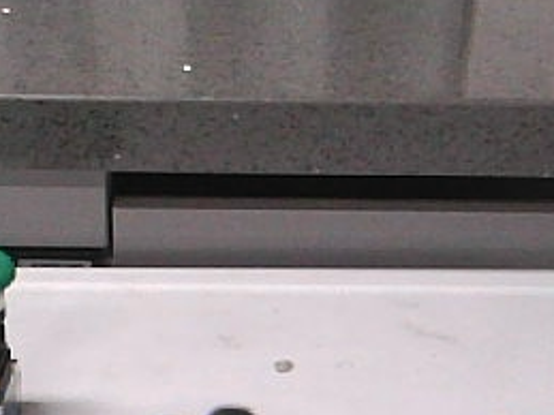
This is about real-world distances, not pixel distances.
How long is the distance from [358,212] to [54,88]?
17.1 centimetres

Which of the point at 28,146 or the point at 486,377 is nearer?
the point at 486,377

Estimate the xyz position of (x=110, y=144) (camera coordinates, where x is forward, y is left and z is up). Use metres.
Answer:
(0.519, 0.083, 0.031)

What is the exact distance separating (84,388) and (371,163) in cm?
18.2

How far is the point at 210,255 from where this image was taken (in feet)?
1.865

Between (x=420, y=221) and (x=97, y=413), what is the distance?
212 mm

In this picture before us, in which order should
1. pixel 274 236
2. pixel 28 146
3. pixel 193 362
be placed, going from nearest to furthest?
pixel 193 362 → pixel 28 146 → pixel 274 236

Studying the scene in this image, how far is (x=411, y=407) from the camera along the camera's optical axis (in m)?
0.458

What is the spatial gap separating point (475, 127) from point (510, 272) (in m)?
0.090

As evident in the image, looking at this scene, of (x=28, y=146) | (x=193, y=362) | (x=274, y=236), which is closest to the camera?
(x=193, y=362)

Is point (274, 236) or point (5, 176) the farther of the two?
point (274, 236)

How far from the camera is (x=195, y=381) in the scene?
468 millimetres

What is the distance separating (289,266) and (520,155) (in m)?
0.133

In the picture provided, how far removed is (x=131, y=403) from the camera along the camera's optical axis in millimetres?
450

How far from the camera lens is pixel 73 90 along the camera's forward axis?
0.520m

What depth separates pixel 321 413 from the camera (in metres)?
0.451

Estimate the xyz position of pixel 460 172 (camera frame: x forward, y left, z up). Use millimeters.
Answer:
(538, -92, 18)

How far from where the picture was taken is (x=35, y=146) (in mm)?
517

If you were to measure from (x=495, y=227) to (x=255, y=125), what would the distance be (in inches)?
5.73

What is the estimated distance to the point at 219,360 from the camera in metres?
0.483

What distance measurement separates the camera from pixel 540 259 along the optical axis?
582mm

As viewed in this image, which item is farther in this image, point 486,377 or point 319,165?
point 319,165

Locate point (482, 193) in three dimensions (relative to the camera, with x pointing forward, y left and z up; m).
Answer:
(0.572, -0.108, 0.007)
